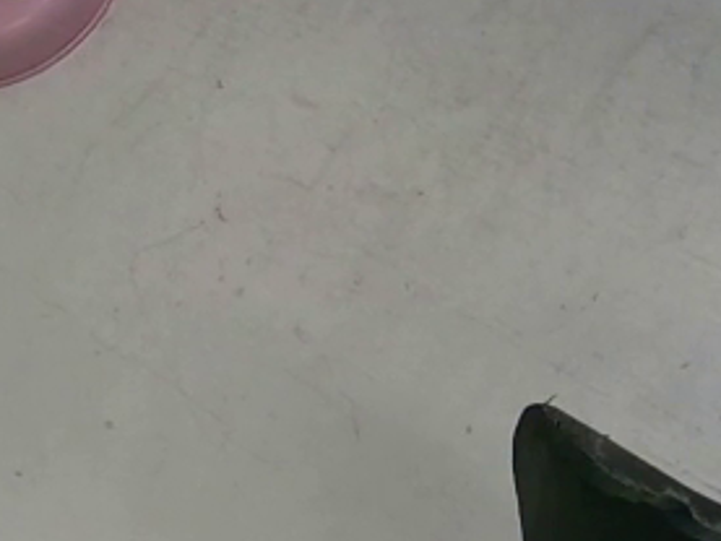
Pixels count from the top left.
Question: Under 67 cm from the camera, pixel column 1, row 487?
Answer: Yes

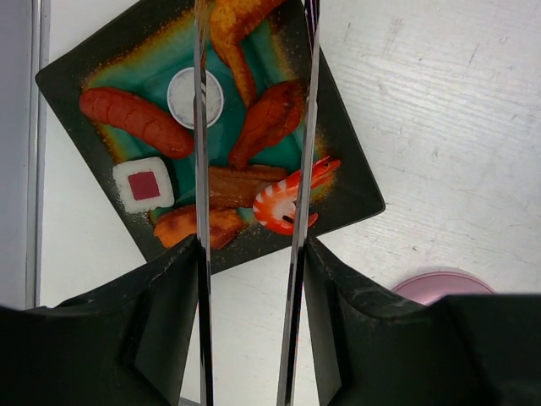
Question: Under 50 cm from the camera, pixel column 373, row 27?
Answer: Yes

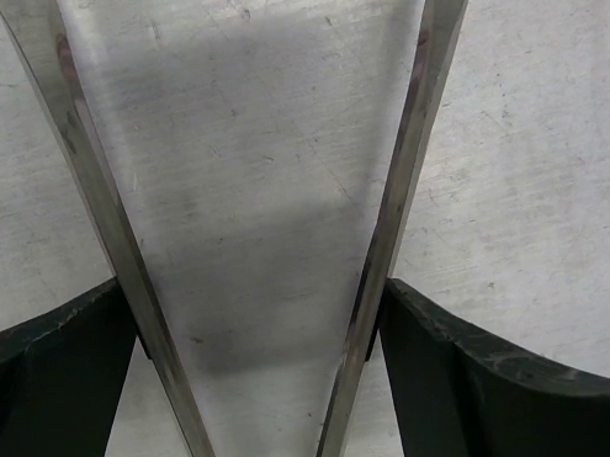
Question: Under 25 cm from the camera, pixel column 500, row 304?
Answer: Yes

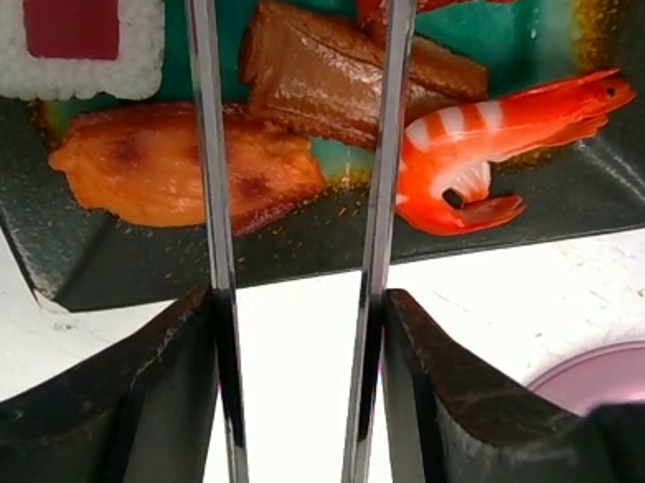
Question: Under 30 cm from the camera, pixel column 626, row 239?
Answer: Yes

